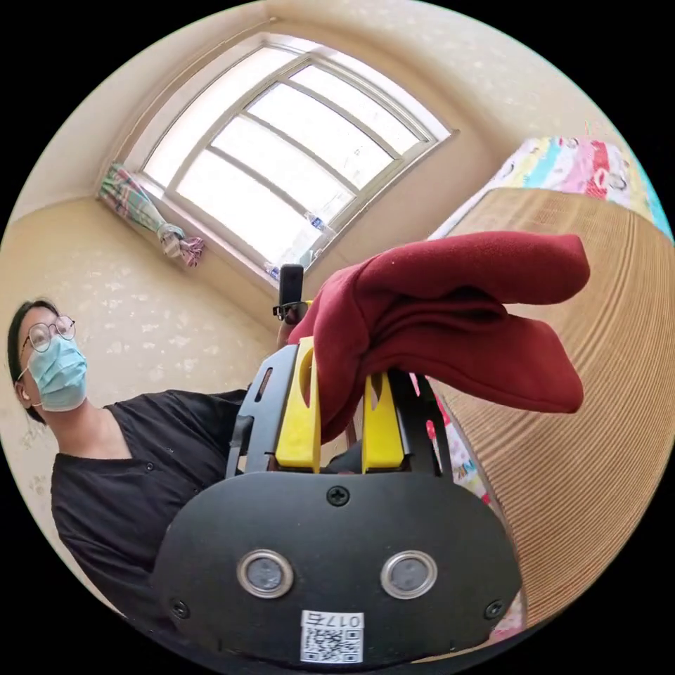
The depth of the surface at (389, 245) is 1.20m.
